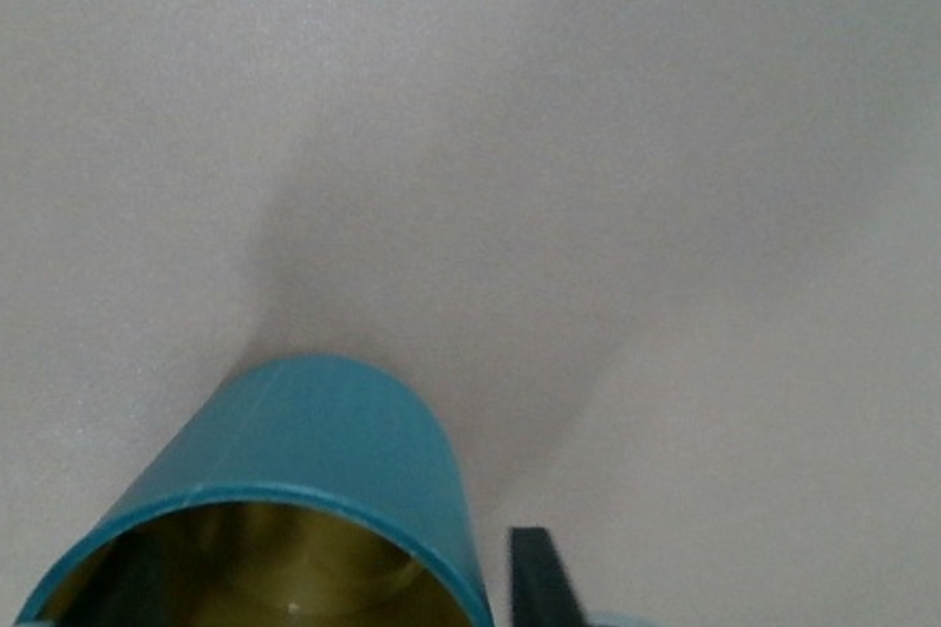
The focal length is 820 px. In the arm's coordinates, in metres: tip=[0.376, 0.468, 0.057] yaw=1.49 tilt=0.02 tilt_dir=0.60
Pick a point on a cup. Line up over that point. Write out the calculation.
Cup: pixel (321, 458)
Going straight down, the gripper lands at: (343, 452)
Gap right in the picture ~ -0.001 m
Gap up in the picture ~ 0.027 m
Picture right, in the arm's axes = (cos(yaw), sin(yaw)) = (cos(1.49), sin(1.49)) = (0.081, 0.997)
Picture up, in the arm's axes = (-sin(yaw), cos(yaw)) = (-0.997, 0.081)
Move = gap right * picture right + gap up * picture up = -0.001 * (0.081, 0.997) + 0.027 * (-0.997, 0.081) = (-0.027, 0.001) m
New position = tip + move = (0.376, 0.468) + (-0.027, 0.001) = (0.349, 0.469) m
Distance to move = sqrt((-0.027)**2 + 0.001**2) = 0.027 m
Already lined up (within 0.02 m)? 0.027 >= 0.02, so no
